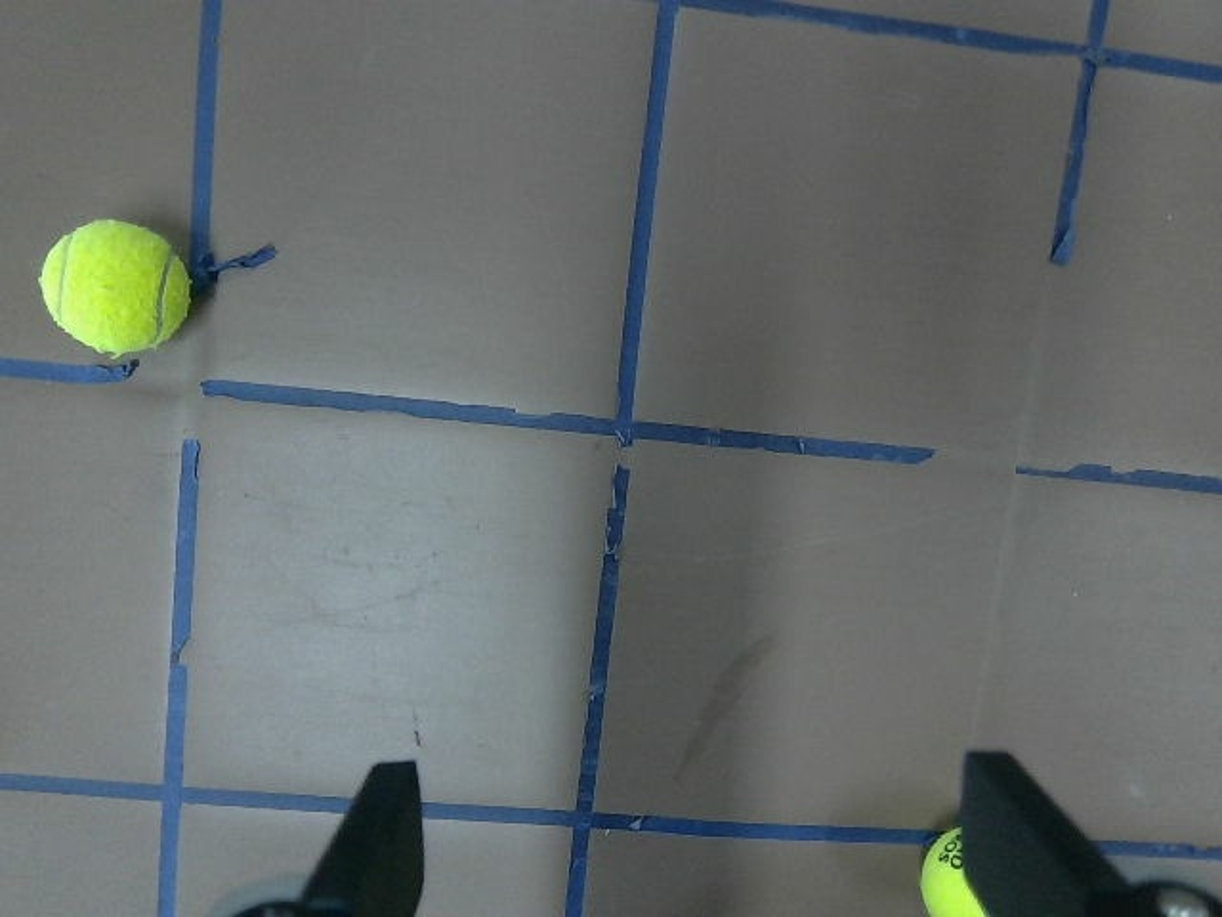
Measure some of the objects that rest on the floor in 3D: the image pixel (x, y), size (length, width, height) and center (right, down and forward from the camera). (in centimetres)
yellow tennis ball: [115, 287], [6.1, 6.0, 6.1], [-24.3, -8.7, 45.2] cm

